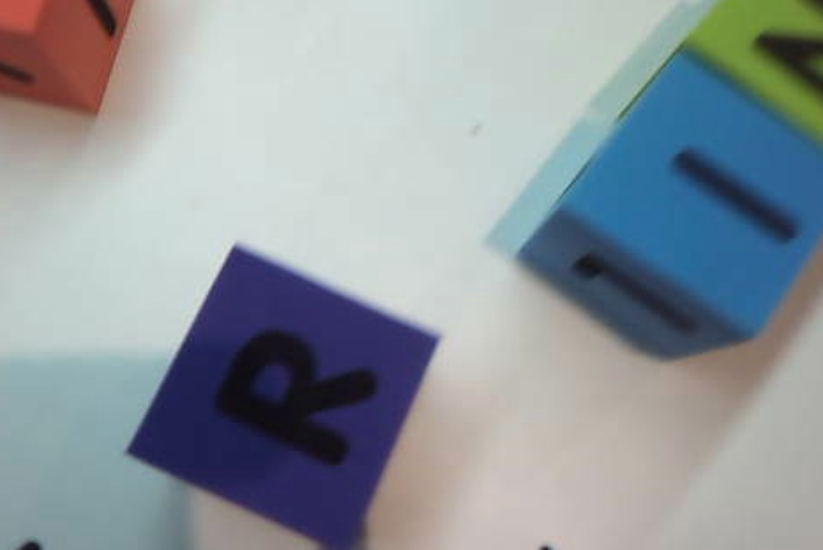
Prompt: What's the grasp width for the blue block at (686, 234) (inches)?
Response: 2.0 inches

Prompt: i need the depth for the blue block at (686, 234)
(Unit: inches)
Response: 7.2 inches

